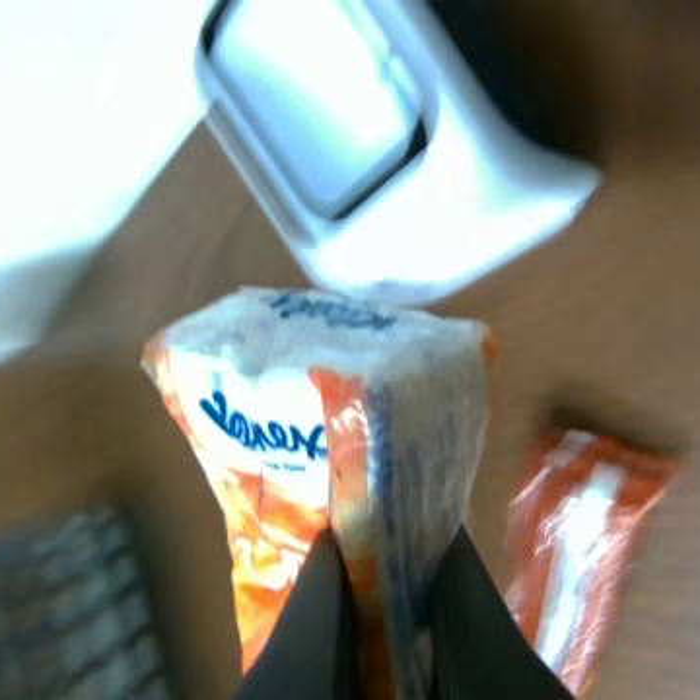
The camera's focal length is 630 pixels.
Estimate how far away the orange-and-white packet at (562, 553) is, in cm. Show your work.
Actual span ≈ 4.6 cm
Edges: (510, 533), (622, 577)
Span in the image = √((622 - 510)² + (577 - 533)²) = 120 px
Distance from the camera = focal length · actual span / span in the image = 630 · 4.6 / 120 = 24.1 cm
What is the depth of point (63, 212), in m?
0.455
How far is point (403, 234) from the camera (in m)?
0.197
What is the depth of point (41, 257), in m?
0.525
